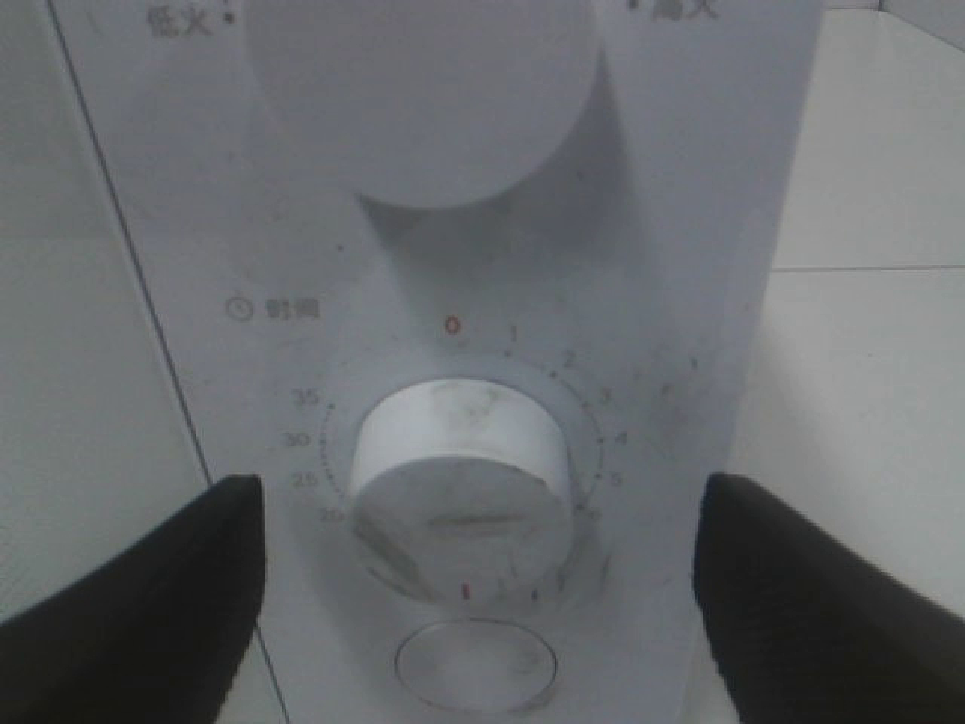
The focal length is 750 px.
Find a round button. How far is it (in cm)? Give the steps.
Pixel: (474, 662)
Endpoints: (395, 659), (556, 673)
Span in pixels = √((556 − 395)² + (673 − 659)²) = 162 px
Physical span ≈ 3.6 cm
Depth = focal length × physical span ÷ span in pixels = 750 × 3.6 ÷ 162 = 16.7 cm
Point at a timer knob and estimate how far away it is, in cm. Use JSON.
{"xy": [462, 459], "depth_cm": 11.3}
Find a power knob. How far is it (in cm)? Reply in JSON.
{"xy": [422, 89], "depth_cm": 8.3}
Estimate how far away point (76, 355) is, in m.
0.12
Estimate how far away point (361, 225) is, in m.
0.11
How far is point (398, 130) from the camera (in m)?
0.09
